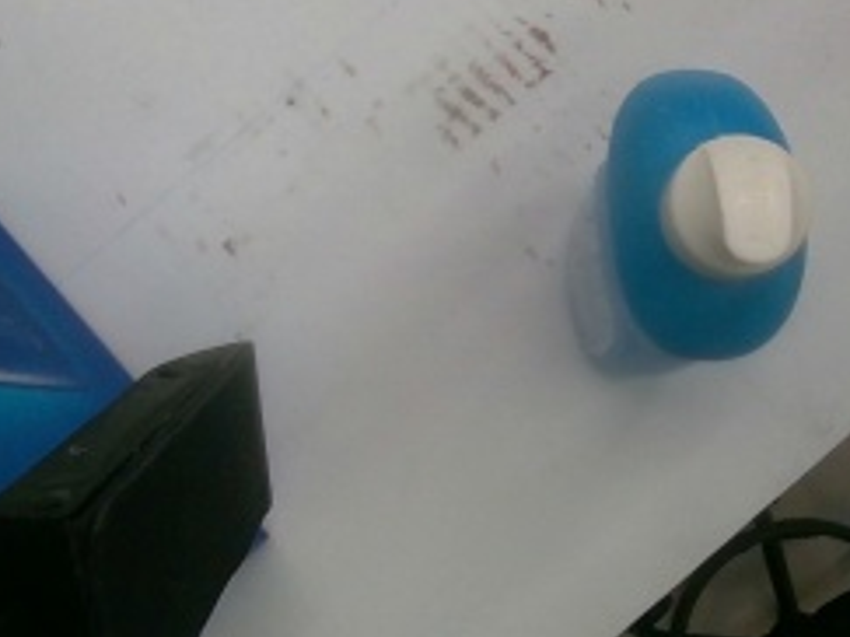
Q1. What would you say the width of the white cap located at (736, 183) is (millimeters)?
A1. 30 mm

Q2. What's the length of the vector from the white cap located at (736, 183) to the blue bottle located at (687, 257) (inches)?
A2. 0.8 in

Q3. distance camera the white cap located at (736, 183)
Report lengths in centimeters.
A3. 16.6 cm

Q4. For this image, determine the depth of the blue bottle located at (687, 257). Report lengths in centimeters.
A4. 17.6 cm

